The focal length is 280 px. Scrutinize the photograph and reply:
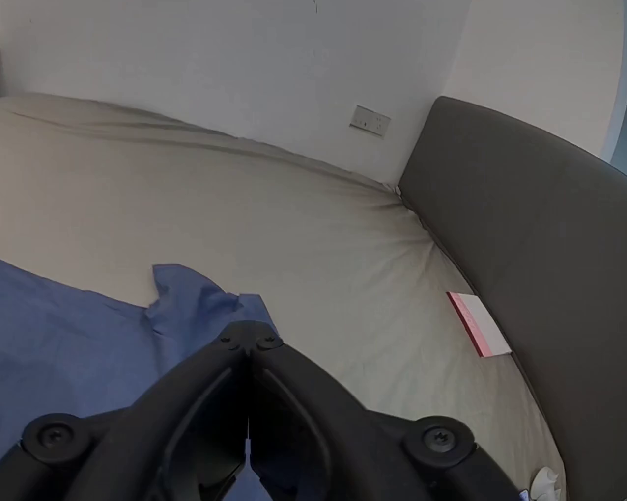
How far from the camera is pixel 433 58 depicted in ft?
3.250

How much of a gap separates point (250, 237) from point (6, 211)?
515 millimetres

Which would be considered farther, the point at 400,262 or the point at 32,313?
the point at 400,262

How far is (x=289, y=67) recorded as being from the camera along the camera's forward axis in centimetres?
95.0

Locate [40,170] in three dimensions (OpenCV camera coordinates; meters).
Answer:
(-0.637, -0.169, 0.415)

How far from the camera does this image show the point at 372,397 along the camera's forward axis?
1.263 feet

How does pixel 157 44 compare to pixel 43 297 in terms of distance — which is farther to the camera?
pixel 157 44

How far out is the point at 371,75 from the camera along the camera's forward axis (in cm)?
101.5

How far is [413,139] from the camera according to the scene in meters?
1.208

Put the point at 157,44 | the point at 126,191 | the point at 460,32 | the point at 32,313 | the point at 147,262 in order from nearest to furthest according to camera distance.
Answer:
the point at 32,313 < the point at 147,262 < the point at 126,191 < the point at 157,44 < the point at 460,32

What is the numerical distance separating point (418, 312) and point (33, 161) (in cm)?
100.1

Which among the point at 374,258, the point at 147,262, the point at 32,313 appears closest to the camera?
the point at 32,313

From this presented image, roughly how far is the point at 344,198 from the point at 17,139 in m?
1.105

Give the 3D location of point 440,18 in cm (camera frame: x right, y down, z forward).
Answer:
(64.1, -96.8, 87.9)

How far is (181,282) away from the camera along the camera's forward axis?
37.1cm

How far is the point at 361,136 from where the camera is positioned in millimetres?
1173

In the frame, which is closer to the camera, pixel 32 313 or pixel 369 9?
pixel 32 313

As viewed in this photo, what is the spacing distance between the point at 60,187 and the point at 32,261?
0.795 ft

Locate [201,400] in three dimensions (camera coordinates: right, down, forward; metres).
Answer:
(-0.028, 0.042, 0.066)

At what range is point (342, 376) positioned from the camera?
39.8cm

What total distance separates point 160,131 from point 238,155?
313 mm

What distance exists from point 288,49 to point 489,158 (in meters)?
0.847

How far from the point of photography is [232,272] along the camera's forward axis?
474mm
